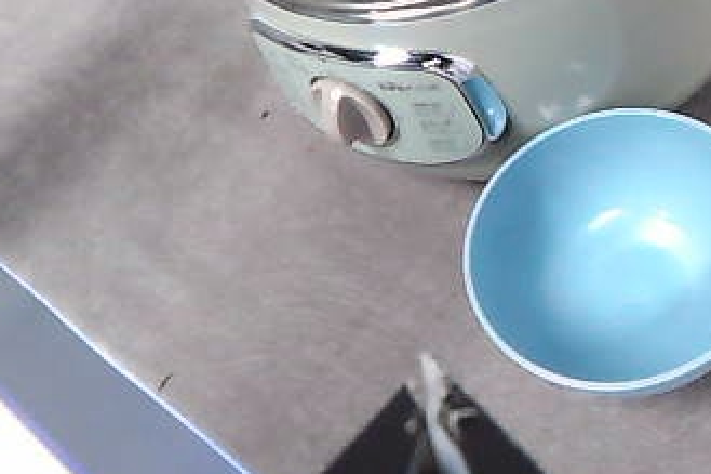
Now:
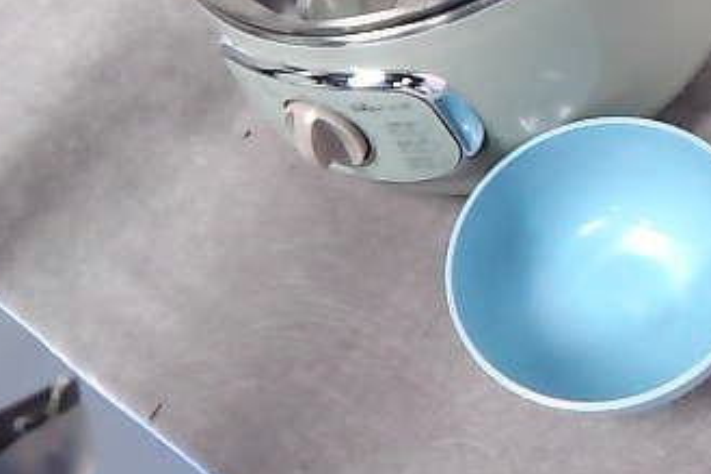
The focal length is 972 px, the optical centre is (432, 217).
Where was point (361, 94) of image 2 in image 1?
[390, 72]
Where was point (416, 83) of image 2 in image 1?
[444, 64]
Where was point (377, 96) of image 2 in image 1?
[405, 75]
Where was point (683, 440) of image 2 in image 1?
[689, 427]
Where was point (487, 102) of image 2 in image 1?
[511, 88]
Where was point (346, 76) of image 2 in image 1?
[374, 55]
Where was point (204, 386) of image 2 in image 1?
[213, 359]
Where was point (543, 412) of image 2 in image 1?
[552, 394]
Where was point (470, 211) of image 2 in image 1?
[488, 196]
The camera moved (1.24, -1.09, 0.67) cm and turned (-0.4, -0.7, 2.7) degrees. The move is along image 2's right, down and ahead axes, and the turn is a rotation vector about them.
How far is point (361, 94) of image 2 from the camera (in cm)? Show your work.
In image 1: (390, 72)
Lens distortion: small
Without the rotation = (390, 72) rotated by (0.4, 0.7, -2.7) degrees = (395, 67)
Disparity in x = 395 - 361 = 34 px
Pixels from centre = 395 - 432 = -37 px
Depth = (focal length * move right - pixels from centre * move ahead) / disparity = (972 * 1.24 - (-37) * 0.67) / 34 = (1205.28 - (-24.79)) / 34 = 1230.07 / 34 = 36.2 cm
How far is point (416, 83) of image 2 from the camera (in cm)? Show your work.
In image 1: (444, 64)
Lens distortion: small
Without the rotation = (444, 64) rotated by (0.4, 0.7, -2.7) degrees = (449, 56)
Disparity in x = 449 - 416 = 33 px
Pixels from centre = 449 - 432 = 17 px
Depth = (focal length * move right - pixels from centre * move ahead) / disparity = (972 * 1.24 - 17 * 0.67) / 33 = (1205.28 - 11.39) / 33 = 1193.89 / 33 = 36.2 cm
